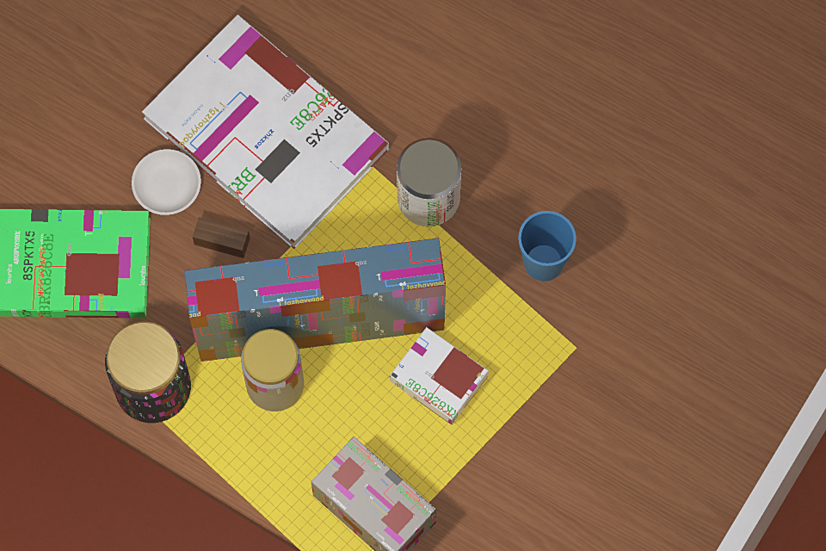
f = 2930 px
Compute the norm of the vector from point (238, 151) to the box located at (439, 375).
Around 0.36 m

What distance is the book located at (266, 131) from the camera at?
Around 3.44 m

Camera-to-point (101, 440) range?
Around 4.14 m

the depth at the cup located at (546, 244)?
Around 3.42 m

